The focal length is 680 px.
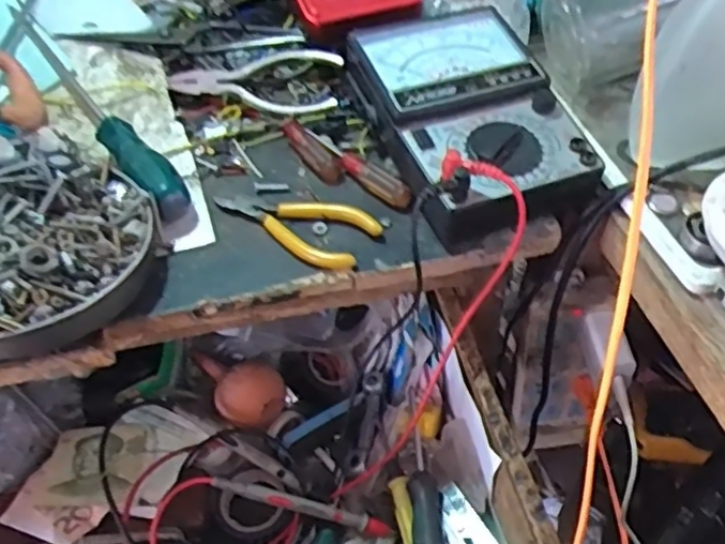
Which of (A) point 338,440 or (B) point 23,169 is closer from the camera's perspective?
(B) point 23,169

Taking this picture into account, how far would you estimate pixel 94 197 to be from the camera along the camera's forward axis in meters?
0.41

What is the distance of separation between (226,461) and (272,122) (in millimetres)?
240

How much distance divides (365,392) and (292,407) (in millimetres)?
58

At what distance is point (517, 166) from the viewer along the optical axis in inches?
15.79

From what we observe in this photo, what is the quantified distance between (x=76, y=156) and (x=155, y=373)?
187mm

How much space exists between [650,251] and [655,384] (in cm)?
38.1

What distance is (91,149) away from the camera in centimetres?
47.6

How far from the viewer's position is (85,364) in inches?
14.83

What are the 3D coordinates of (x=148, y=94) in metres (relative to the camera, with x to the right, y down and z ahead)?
(-0.144, -0.120, 0.498)

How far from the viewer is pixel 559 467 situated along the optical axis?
703 mm

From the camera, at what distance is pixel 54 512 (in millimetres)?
439

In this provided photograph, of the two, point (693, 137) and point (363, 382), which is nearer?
point (693, 137)

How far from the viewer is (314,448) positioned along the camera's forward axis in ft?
1.70

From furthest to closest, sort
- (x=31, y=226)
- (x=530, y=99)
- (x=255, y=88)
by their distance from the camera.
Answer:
(x=255, y=88) → (x=530, y=99) → (x=31, y=226)

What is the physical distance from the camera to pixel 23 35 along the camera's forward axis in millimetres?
543

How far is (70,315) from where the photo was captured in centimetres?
36.0

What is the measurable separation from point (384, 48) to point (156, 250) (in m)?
0.20

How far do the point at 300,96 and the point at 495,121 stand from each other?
0.16 metres

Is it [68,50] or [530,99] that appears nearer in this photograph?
[530,99]

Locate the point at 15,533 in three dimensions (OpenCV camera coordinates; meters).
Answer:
(-0.213, 0.163, 0.439)

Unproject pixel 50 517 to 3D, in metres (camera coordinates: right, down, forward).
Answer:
(-0.191, 0.153, 0.437)

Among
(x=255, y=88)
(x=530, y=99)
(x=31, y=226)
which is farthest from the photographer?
(x=255, y=88)
